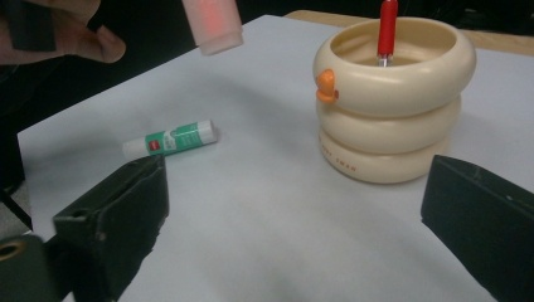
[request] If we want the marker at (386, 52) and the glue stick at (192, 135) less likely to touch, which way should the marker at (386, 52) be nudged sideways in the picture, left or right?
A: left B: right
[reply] B
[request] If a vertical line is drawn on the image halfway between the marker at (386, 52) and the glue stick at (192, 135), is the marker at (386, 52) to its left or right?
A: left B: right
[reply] B
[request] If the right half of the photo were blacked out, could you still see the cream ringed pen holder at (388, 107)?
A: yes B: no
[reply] B
